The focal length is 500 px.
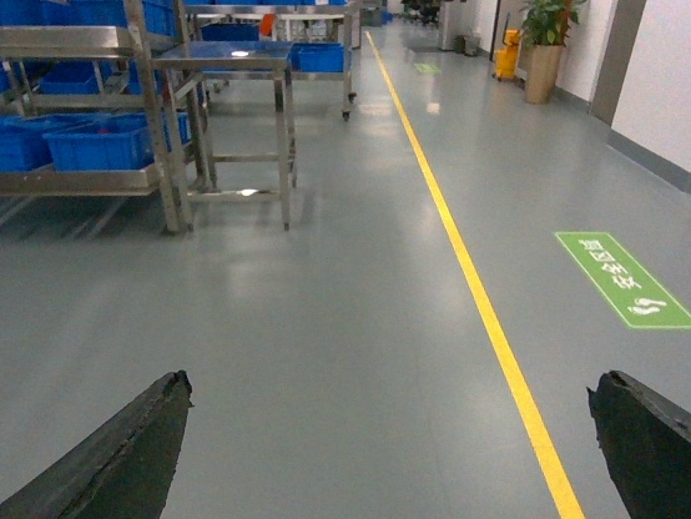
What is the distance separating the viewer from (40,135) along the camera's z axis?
2.205 metres

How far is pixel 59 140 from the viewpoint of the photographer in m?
2.046

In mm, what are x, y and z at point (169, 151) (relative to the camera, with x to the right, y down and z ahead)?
(-825, -504, 2351)

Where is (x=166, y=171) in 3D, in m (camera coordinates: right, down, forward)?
(-0.801, -0.393, 2.247)

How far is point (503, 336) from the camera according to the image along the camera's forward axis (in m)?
1.729

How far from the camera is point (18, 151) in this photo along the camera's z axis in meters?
2.097

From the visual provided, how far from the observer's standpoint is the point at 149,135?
2.253 meters

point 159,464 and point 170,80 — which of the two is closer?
point 159,464

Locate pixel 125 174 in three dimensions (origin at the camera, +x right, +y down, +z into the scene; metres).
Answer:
(-0.918, -0.356, 2.092)

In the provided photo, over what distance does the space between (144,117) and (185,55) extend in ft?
2.008

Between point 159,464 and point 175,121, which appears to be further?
point 175,121

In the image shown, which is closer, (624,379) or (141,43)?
(624,379)

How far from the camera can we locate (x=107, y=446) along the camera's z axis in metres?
0.074

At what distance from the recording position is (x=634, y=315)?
72.76 inches

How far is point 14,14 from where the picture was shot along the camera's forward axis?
6.734 feet

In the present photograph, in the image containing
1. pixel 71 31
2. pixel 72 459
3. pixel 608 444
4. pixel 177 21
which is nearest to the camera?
pixel 72 459

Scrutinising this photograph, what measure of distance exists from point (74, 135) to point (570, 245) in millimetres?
2215

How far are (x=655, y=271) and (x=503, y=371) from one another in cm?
104.5

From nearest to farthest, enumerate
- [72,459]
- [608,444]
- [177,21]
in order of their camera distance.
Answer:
1. [72,459]
2. [608,444]
3. [177,21]

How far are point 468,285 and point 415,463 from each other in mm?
913

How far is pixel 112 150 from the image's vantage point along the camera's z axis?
6.768ft

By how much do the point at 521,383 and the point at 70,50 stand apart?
1964mm

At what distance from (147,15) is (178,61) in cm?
44.4
